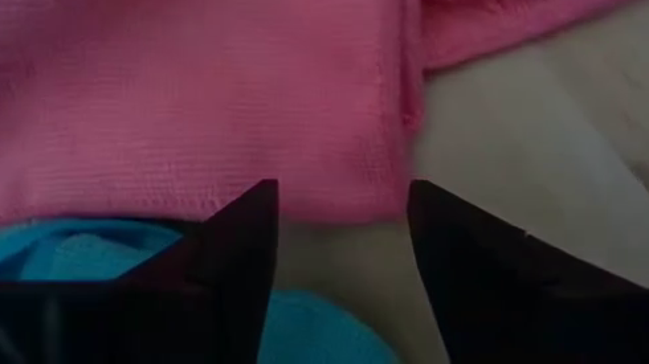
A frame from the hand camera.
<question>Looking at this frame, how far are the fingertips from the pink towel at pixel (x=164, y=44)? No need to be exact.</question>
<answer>7 centimetres</answer>
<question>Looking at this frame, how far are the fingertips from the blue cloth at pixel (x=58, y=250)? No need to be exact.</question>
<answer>8 centimetres</answer>
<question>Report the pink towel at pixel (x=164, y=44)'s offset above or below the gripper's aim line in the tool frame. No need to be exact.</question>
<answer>4 centimetres up</answer>
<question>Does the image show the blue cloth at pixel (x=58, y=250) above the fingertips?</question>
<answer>no</answer>
